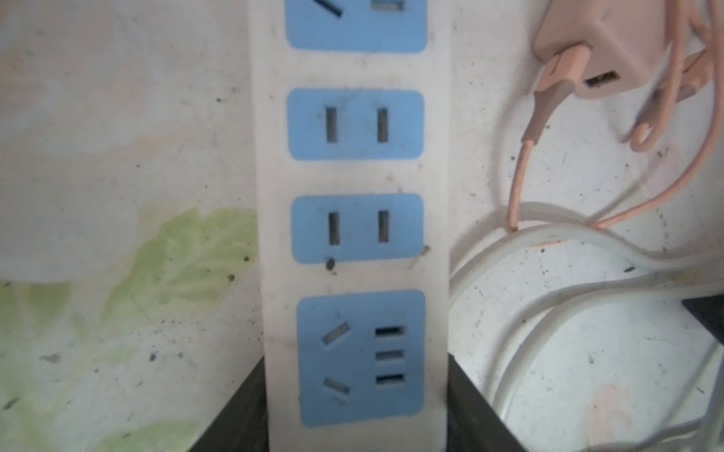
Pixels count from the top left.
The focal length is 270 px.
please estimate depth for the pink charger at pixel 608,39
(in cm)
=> 9.9
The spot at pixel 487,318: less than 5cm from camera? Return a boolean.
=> False
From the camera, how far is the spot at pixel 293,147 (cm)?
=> 6.5
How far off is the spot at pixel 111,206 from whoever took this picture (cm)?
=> 8.0
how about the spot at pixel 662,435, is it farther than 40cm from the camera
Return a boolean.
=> False
